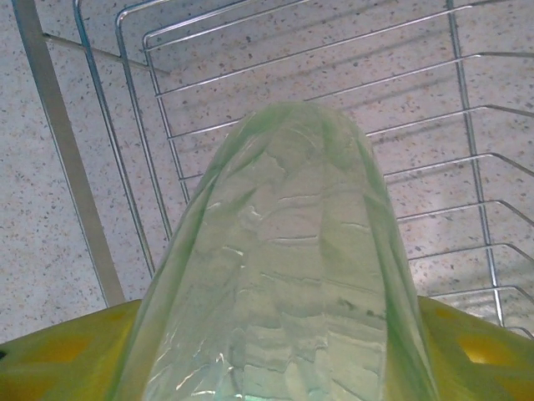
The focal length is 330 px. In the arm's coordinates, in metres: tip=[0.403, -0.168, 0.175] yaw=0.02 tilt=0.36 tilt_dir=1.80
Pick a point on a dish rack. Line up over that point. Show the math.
Dish rack: pixel (430, 149)
Going straight down, the gripper lands at: (271, 319)
Gap right in the image ≈ 0.103 m
Gap up in the image ≈ 0.052 m
Image right, in the arm's axes = (cos(yaw), sin(yaw)) = (cos(0.02), sin(0.02)) = (1.000, 0.020)
Image up, in the arm's axes = (-sin(yaw), cos(yaw)) = (-0.020, 1.000)
Move = gap right · image right + gap up · image up = 0.103 · (1.000, 0.020) + 0.052 · (-0.020, 1.000) = (0.102, 0.054) m
New position = tip + move = (0.403, -0.168) + (0.102, 0.054) = (0.505, -0.114) m
Distance to move = √(0.102² + 0.054²) = 0.115 m
Lined up already (within 0.02 m)? 0.115 ≥ 0.02, so no
